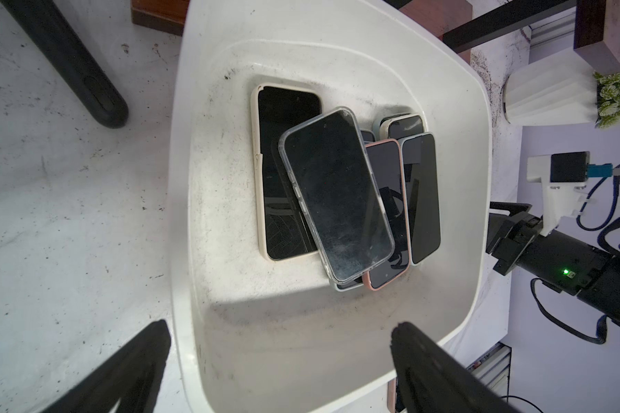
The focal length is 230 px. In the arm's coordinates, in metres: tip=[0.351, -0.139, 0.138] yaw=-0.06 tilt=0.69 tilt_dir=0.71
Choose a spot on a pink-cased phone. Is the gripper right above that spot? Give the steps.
Pink-cased phone: at (386, 141)
Where the gripper would land: (213, 265)
Error right in the picture ≈ 0.187 m
Error up in the picture ≈ 0.115 m
Picture right, in the arm's axes = (cos(yaw), sin(yaw)) = (cos(-0.06), sin(-0.06)) = (0.998, -0.060)
Picture up, in the arm's axes = (-sin(yaw), cos(yaw)) = (0.060, 0.998)
Move = error right * picture right + error up * picture up = 0.187 * (0.998, -0.060) + 0.115 * (0.060, 0.998) = (0.194, 0.104) m
Target = tip + move = (0.351, -0.139) + (0.194, 0.104) = (0.545, -0.035) m
Distance to move = sqrt(0.194^2 + 0.104^2) = 0.220 m
Lined up (within 0.02 m)? 0.220 >= 0.02, so no
